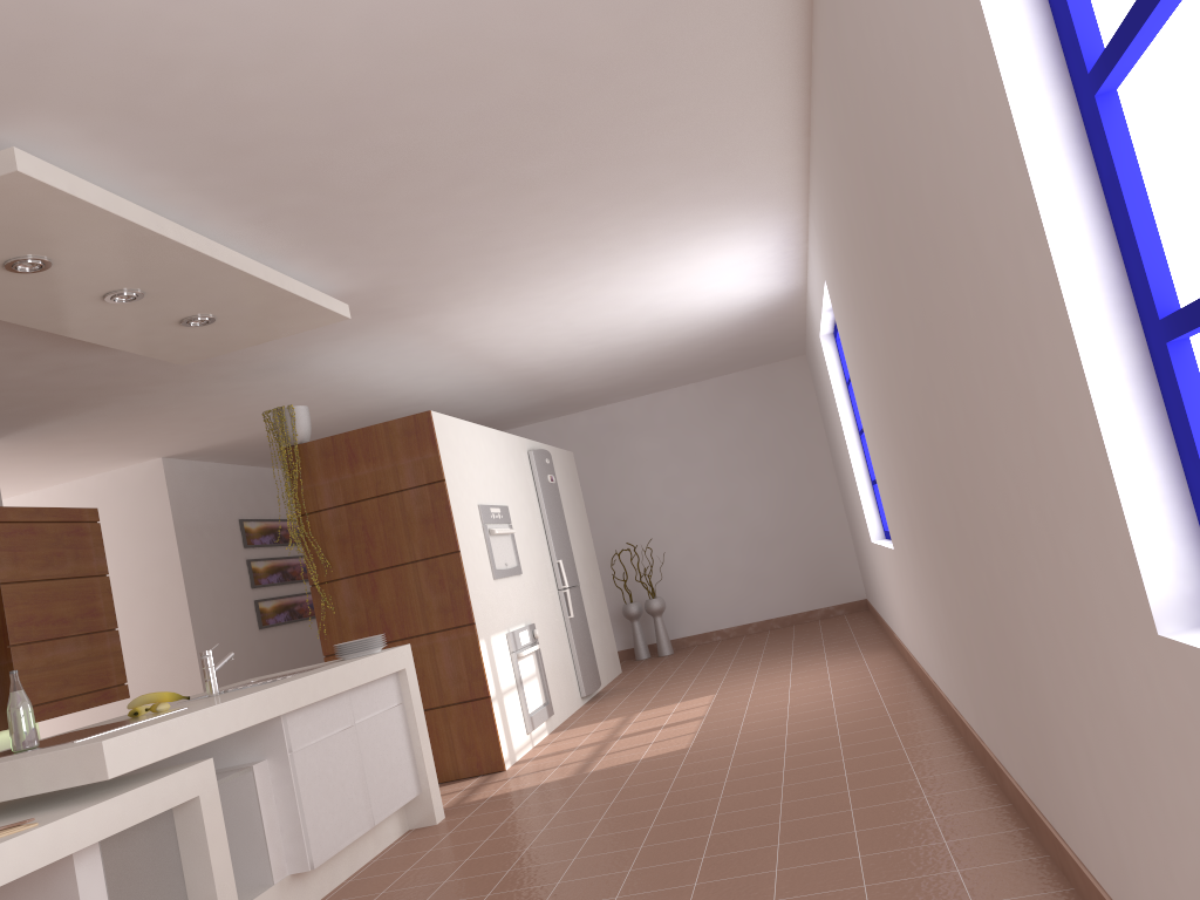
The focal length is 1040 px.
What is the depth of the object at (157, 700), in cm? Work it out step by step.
Edge pixels: (128, 709), (189, 697)
True span ≈ 21.5 cm
Apparent span = √((189 − 128)² + (709 − 697)²) = 62 px
Depth = focal length × true span ÷ apparent span = 1040 × 21.5 ÷ 62 = 360.6 cm
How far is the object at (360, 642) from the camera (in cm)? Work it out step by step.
Edge pixels: (335, 647), (385, 636)
True span ≈ 23.1 cm
Apparent span = √((385 − 335)² + (647 − 636)²) = 51 px
Depth = focal length × true span ÷ apparent span = 1040 × 23.1 ÷ 51 = 471.1 cm
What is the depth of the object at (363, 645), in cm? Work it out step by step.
Edge pixels: (334, 652), (386, 641)
True span ≈ 23.5 cm
Apparent span = √((386 − 334)² + (652 − 641)²) = 53 px
Depth = focal length × true span ÷ apparent span = 1040 × 23.5 ÷ 53 = 461.1 cm
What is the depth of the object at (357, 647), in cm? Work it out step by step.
Edge pixels: (334, 652), (386, 641)
True span ≈ 23.6 cm
Apparent span = √((386 − 334)² + (652 − 641)²) = 53 px
Depth = focal length × true span ÷ apparent span = 1040 × 23.6 ÷ 53 = 463.1 cm
